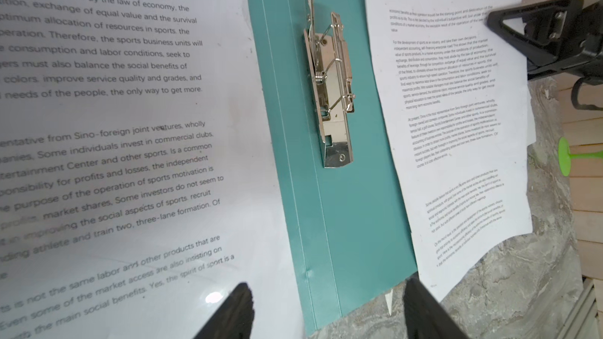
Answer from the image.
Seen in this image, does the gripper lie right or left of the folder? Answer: left
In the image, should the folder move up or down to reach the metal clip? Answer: up
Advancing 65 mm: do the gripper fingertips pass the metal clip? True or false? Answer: false
